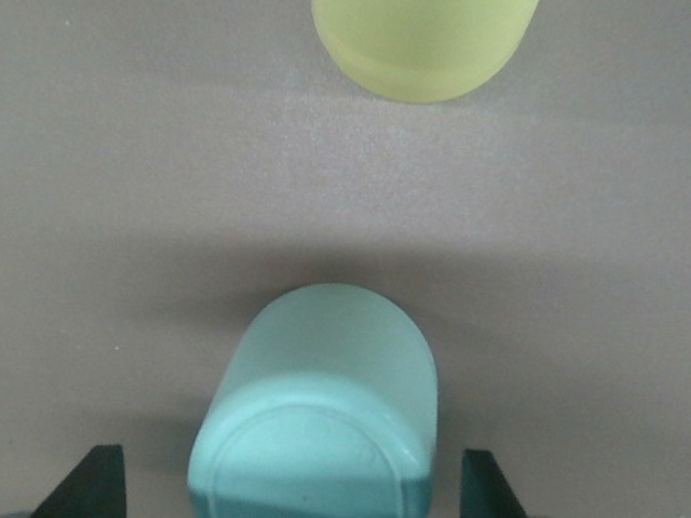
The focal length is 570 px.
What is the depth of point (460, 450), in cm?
20.9
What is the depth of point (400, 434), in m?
0.12
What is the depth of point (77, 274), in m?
0.21
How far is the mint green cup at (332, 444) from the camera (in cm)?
13.0
